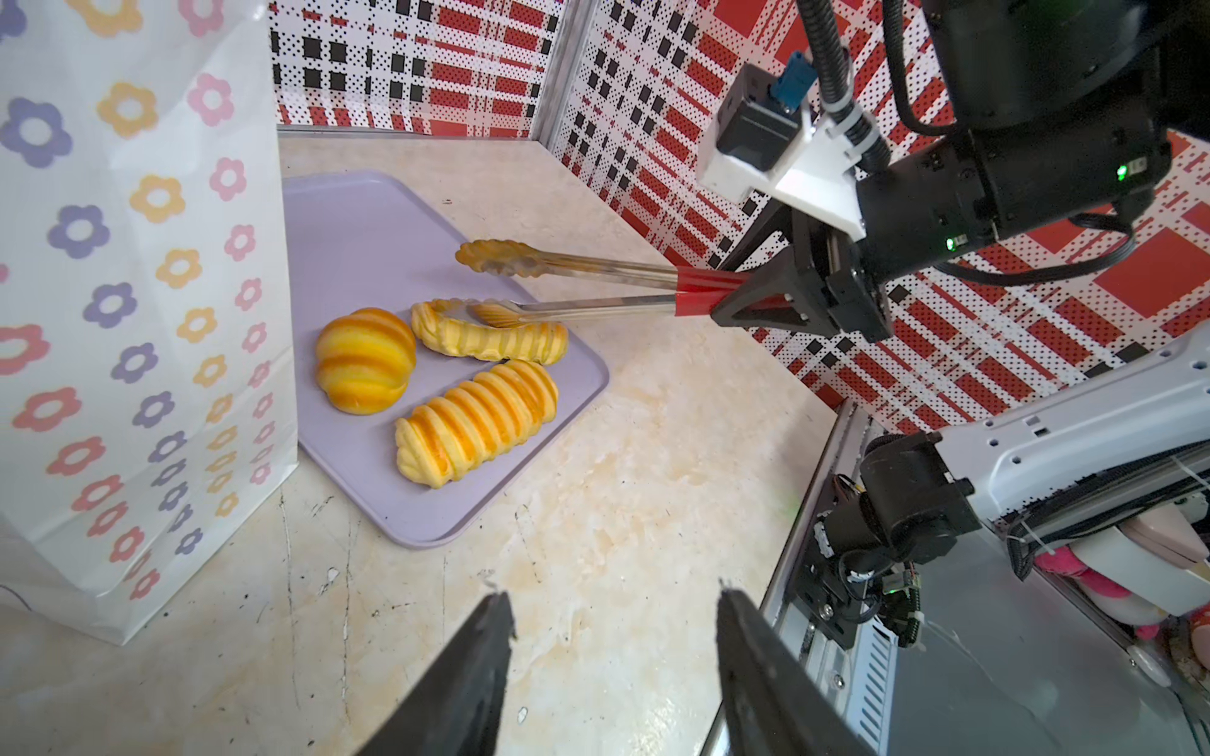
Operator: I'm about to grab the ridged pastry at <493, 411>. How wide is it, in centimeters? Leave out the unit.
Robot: 6.0
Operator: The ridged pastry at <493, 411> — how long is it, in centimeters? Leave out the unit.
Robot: 14.0
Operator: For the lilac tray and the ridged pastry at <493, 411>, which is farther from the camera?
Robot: lilac tray
